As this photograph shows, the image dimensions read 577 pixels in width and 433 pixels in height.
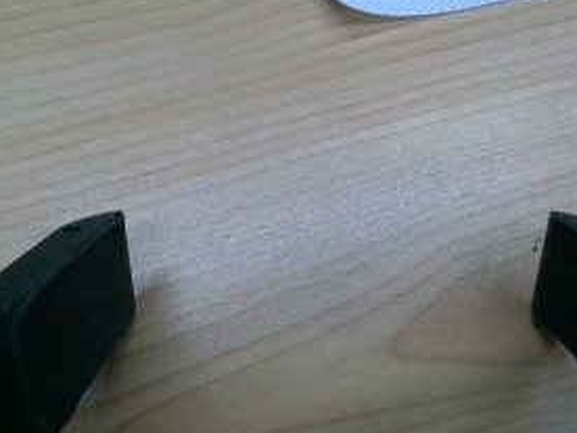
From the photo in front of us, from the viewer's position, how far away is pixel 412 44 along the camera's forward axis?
135 mm

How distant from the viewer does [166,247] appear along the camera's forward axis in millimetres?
106

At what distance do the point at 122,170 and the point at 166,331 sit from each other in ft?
0.142

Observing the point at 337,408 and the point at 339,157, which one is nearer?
the point at 337,408

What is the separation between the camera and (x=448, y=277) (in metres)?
0.104

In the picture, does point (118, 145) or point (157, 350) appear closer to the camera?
point (157, 350)

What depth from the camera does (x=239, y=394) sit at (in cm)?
9.2

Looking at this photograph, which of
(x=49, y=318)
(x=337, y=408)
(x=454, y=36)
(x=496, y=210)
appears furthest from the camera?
(x=454, y=36)

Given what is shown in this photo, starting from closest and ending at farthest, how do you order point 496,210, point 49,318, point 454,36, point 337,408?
point 49,318 → point 337,408 → point 496,210 → point 454,36

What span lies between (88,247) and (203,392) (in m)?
0.039

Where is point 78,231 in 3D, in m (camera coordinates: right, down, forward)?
(-0.036, 0.003, 0.078)

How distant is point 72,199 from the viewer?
0.363ft

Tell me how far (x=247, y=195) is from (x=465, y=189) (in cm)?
5.4

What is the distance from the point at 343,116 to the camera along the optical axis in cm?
12.3

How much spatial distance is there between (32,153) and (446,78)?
0.377ft

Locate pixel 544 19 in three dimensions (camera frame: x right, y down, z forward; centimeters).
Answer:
(8.1, -6.2, 14.0)

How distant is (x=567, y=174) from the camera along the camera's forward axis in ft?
0.381

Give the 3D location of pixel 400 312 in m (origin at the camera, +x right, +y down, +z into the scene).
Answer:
(0.025, 0.021, 0.100)

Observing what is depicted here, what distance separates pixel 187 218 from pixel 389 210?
4.9 centimetres

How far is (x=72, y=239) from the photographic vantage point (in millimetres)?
75

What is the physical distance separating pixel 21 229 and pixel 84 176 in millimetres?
19

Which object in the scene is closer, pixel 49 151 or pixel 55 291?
pixel 55 291

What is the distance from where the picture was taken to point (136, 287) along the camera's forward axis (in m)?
0.101
